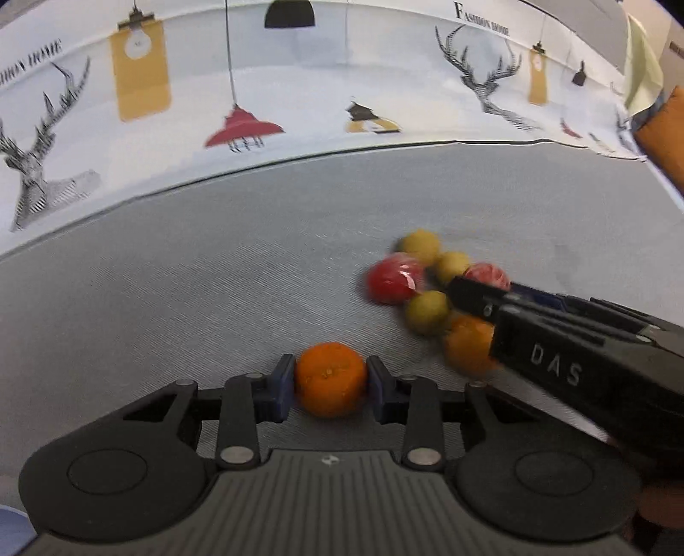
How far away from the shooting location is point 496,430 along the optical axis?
0.214ft

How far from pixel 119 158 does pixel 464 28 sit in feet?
1.54

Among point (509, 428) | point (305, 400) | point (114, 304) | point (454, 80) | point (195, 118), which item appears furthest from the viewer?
point (454, 80)

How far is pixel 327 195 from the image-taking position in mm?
242

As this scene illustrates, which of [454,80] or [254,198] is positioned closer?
[254,198]

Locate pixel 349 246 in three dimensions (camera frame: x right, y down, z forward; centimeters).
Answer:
(1.1, -2.6, 21.4)

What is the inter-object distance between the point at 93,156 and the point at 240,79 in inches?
7.01

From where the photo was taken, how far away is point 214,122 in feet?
0.92

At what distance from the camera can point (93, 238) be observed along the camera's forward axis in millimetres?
197

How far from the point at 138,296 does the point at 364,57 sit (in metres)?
0.35

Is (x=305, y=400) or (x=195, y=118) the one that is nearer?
(x=305, y=400)

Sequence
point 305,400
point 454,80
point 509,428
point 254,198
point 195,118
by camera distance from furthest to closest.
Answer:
point 454,80, point 195,118, point 254,198, point 305,400, point 509,428

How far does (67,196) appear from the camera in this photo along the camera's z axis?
223mm

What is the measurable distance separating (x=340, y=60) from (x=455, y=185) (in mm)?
202

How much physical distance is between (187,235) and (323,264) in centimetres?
9.9

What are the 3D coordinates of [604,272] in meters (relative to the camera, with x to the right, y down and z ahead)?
(0.270, -0.013, 0.230)

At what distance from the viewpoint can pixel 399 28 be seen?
0.965 ft

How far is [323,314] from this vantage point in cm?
18.3

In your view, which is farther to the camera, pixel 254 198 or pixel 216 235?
pixel 254 198

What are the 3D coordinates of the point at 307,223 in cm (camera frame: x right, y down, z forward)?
(-1.8, -4.5, 22.4)

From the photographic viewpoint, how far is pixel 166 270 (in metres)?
0.19

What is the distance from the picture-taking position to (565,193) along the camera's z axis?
0.30 m

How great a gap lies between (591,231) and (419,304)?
26.4 cm
